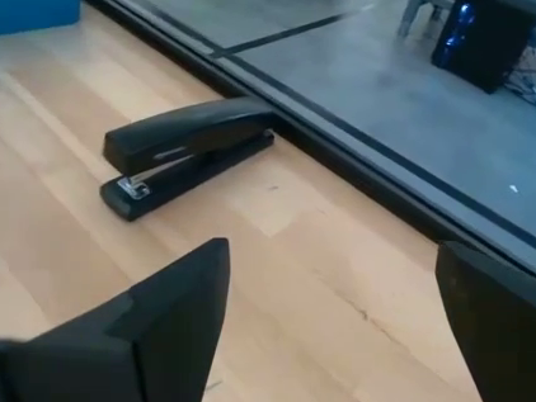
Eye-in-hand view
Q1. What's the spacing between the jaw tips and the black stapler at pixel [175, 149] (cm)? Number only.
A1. 21.3

